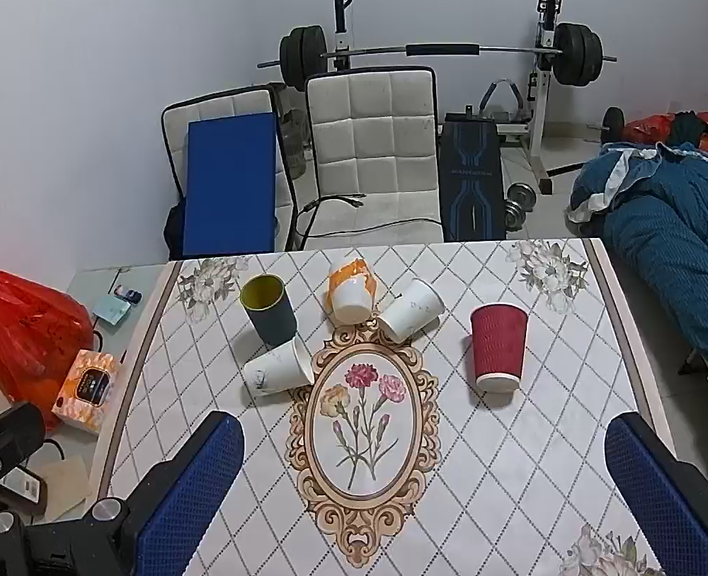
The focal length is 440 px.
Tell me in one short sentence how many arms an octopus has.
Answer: An octopus has eight arms.
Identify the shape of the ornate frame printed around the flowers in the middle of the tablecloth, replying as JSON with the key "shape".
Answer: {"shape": "oval"}
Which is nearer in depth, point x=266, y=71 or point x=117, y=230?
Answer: point x=117, y=230
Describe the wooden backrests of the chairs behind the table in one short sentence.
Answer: The chair backrests aren't wooden; they look padded, with pale cushioned squares and dark edging.
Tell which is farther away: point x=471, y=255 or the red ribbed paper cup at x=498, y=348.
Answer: point x=471, y=255
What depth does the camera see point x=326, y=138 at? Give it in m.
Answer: approximately 1.340 metres
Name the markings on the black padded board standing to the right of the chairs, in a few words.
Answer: Blue curved lines
